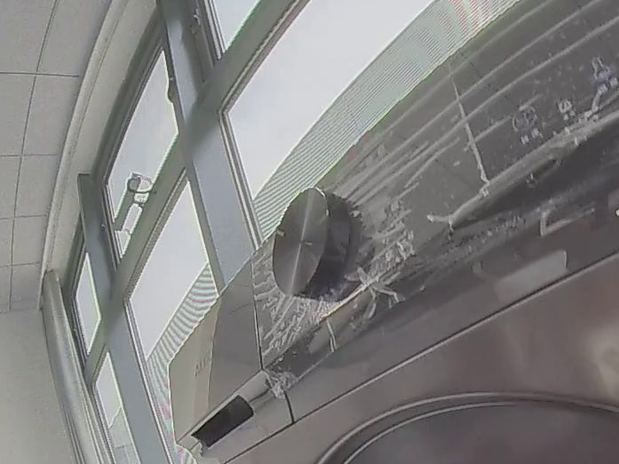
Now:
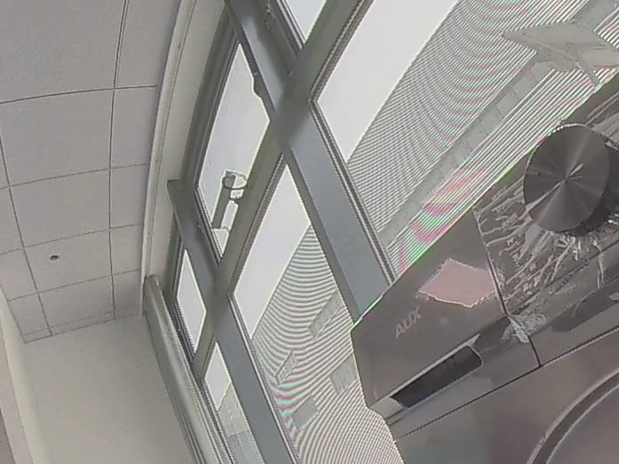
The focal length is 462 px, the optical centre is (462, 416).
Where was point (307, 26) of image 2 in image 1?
[229, 37]
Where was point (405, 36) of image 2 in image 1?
[316, 61]
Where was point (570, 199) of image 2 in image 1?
[302, 262]
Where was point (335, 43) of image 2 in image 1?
[251, 58]
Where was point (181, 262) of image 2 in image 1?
[82, 260]
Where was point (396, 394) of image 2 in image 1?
[195, 433]
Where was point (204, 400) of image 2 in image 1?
[93, 407]
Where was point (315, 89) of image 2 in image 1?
[227, 102]
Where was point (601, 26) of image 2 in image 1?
hidden
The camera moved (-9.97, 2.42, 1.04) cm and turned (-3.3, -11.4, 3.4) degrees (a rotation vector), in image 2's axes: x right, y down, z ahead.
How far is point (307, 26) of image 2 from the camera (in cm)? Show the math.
In image 1: (229, 37)
Lens distortion: too large to triangulate
Estimated depth ≈ 129.0 cm
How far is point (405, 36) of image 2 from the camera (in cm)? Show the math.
In image 1: (316, 61)
Lens distortion: too large to triangulate
Estimated depth ≈ 108.8 cm
